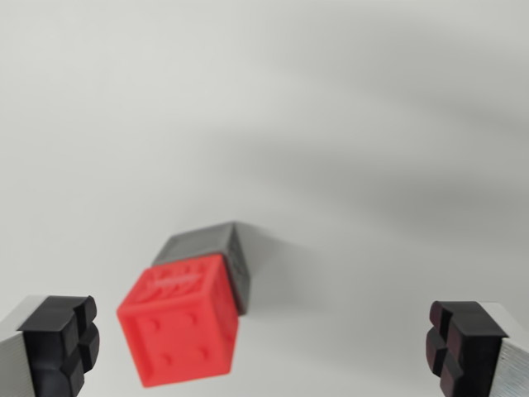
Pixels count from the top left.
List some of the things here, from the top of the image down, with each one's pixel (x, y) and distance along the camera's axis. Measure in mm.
1. gray cube: [223, 239], 296 mm
2. red cube: [178, 322], 236 mm

